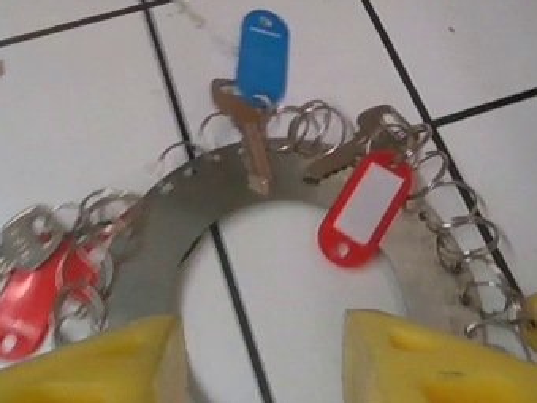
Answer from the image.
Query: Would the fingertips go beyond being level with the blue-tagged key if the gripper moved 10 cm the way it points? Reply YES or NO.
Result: NO
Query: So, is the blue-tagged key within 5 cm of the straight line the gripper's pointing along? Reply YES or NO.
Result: YES
